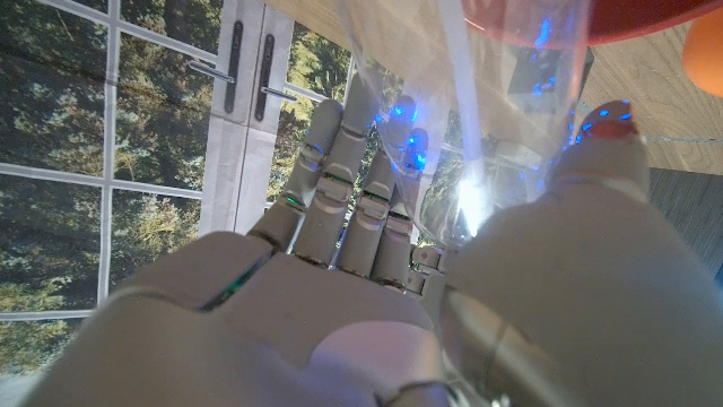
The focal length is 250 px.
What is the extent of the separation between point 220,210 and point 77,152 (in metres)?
0.19

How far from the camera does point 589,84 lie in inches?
13.06

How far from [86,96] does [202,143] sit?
0.14 meters

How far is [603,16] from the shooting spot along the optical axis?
0.566 feet

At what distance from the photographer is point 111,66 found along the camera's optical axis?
0.34 m

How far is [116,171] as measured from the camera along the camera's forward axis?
37.4 cm

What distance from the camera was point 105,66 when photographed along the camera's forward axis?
1.116 feet

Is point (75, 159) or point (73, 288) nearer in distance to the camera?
point (75, 159)

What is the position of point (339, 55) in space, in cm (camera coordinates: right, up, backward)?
(-4.9, 26.9, -47.2)

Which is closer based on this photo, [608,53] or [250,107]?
[608,53]

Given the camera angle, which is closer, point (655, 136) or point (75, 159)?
point (75, 159)

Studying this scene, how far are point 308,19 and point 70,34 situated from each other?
30.4 cm

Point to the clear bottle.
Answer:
(510, 102)

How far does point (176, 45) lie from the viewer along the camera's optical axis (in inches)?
14.38

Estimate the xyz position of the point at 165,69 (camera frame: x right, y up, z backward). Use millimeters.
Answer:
(-291, 191, -367)

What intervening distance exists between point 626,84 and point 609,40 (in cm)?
20.2

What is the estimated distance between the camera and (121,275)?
0.41m

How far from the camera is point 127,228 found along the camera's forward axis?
398 mm
